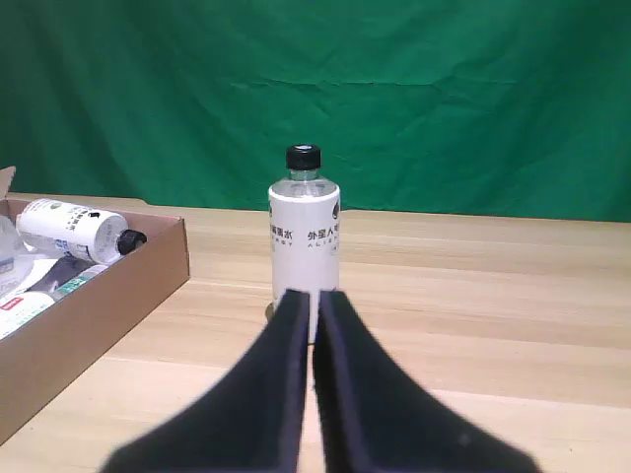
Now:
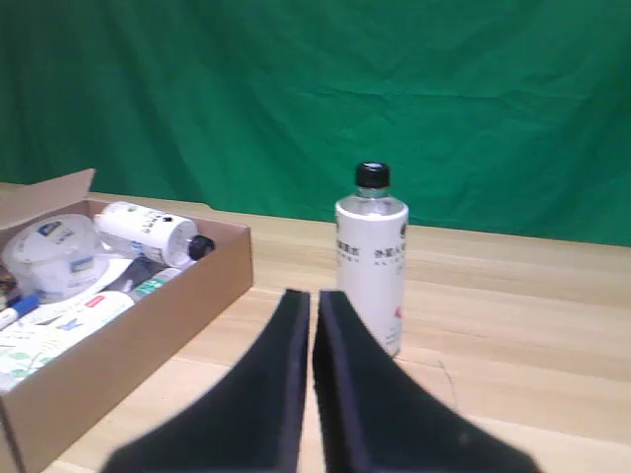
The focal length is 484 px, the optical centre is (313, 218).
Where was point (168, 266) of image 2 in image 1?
[95, 263]
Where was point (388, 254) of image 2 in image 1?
[322, 235]
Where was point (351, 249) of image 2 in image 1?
[284, 233]
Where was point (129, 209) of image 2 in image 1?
[52, 206]
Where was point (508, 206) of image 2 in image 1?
[442, 190]
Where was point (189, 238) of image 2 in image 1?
[119, 233]
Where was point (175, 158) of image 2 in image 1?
[105, 154]
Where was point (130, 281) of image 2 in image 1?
[56, 282]
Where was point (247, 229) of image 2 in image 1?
[181, 220]
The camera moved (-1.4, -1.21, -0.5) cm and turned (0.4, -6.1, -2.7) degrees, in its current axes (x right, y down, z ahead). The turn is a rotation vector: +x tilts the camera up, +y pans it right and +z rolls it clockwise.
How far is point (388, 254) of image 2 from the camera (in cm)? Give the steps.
Same point in image 1: (322, 235)
Lens distortion: small
With the camera's turn undone = (322, 235) rotated by (-0.4, 6.1, 2.7) degrees = (373, 240)
Disparity in x = 373 - 388 = -15 px
Pixels from centre = 373 - 313 = 60 px
Depth = (focal length * move right - pixels from centre * move ahead) / disparity = (484 * (-1.4) - 60 * (-0.5)) / (-15) = (-677.6 - (-30)) / (-15) = -647.6 / (-15) = 43.2 cm
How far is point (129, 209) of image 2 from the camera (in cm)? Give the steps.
Same point in image 1: (52, 206)
Lens distortion: small
With the camera's turn undone = (52, 206) rotated by (-0.4, 6.1, 2.7) degrees = (116, 199)
Disparity in x = 116 - 129 = -13 px
Pixels from centre = 116 - 313 = -197 px
Depth = (focal length * move right - pixels from centre * move ahead) / disparity = (484 * (-1.4) - (-197) * (-0.5)) / (-13) = (-677.6 - 98.5) / (-13) = -776.1 / (-13) = 59.7 cm
